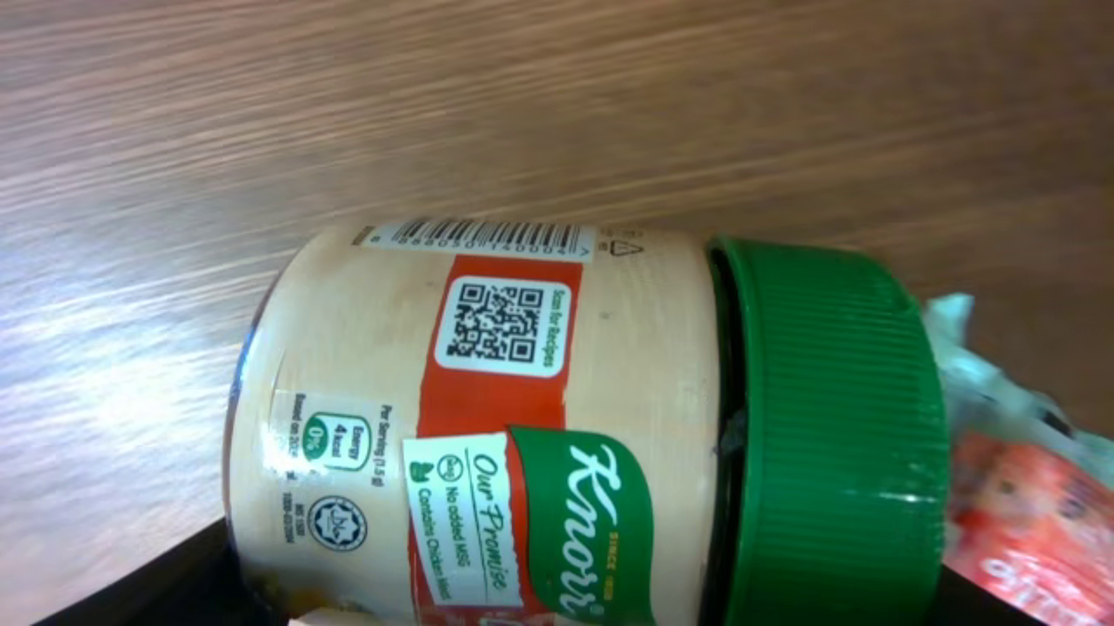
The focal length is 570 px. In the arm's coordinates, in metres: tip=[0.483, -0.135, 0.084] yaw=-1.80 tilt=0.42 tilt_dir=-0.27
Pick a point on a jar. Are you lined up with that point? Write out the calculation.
Jar: pixel (582, 425)
Going straight down, the gripper lands at: (550, 518)
Gap right in the image: about 0.003 m
Gap up in the image: about 0.022 m
Image right, in the arm's axes = (cos(yaw), sin(yaw)) = (cos(-1.80), sin(-1.80)) = (-0.227, -0.974)
Image up, in the arm's axes = (-sin(yaw), cos(yaw)) = (0.974, -0.227)
Move = gap right * image right + gap up * image up = 0.003 * (-0.227, -0.974) + 0.022 * (0.974, -0.227) = (0.021, -0.008) m
Target = tip + move = (0.483, -0.135) + (0.021, -0.008) = (0.504, -0.143) m
Length of the move = sqrt(0.021^2 + (-0.008)^2) = 0.022 m
Lined up (within 0.02 m)? 0.022 >= 0.02, so no
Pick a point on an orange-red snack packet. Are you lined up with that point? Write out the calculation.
Orange-red snack packet: pixel (1031, 512)
Going straight down, the gripper lands at: (550, 518)
Gap right in the image: about 0.112 m
Gap up in the image: about -0.012 m
Image right, in the arm's axes = (cos(yaw), sin(yaw)) = (cos(-1.80), sin(-1.80)) = (-0.227, -0.974)
Image up, in the arm's axes = (-sin(yaw), cos(yaw)) = (0.974, -0.227)
Move = gap right * image right + gap up * image up = 0.112 * (-0.227, -0.974) + (-0.012) * (0.974, -0.227) = (-0.037, -0.106) m
Target = tip + move = (0.483, -0.135) + (-0.037, -0.106) = (0.446, -0.241) m
Length of the move = sqrt((-0.037)^2 + (-0.106)^2) = 0.112 m
Lined up (within 0.02 m)? 0.112 >= 0.02, so no
